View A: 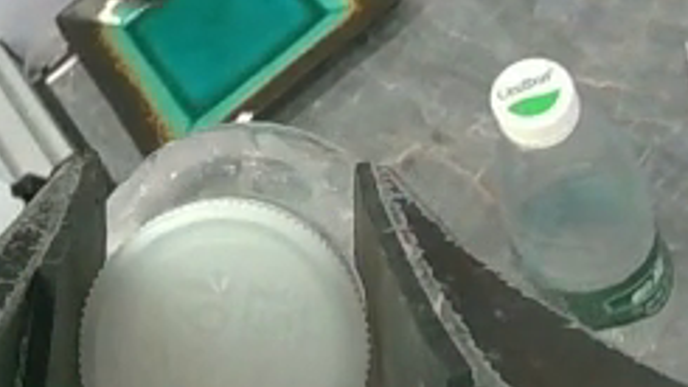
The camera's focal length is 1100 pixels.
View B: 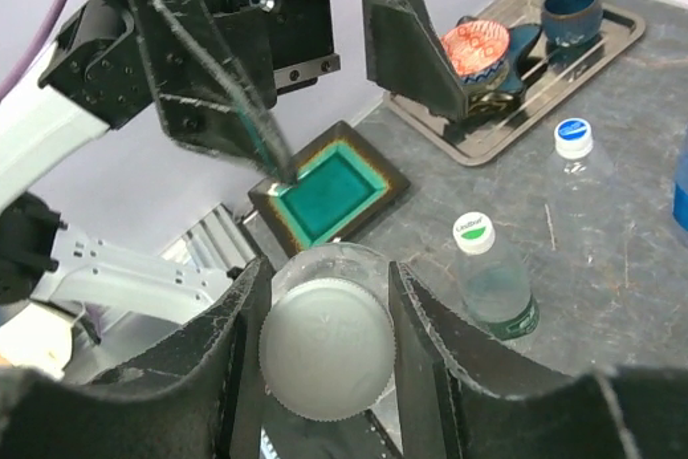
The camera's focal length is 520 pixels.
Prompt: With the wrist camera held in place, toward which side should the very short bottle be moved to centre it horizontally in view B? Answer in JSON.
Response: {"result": "left"}

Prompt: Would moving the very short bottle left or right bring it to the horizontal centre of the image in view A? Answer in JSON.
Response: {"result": "left"}

